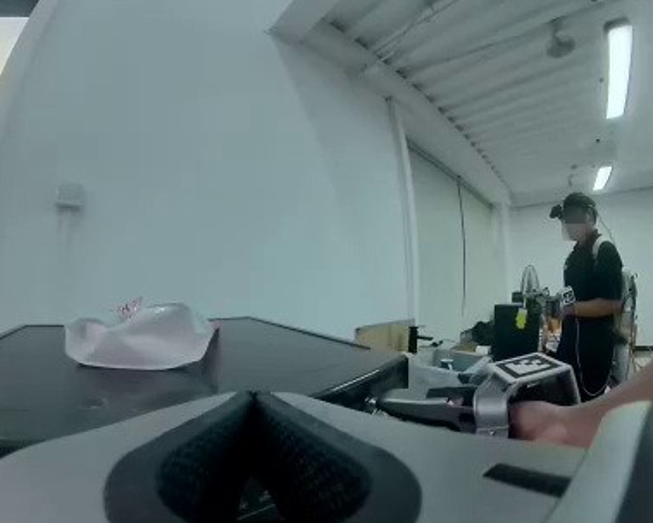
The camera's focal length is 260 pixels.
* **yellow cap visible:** N
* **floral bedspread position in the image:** not in view
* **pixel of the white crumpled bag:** (142, 336)
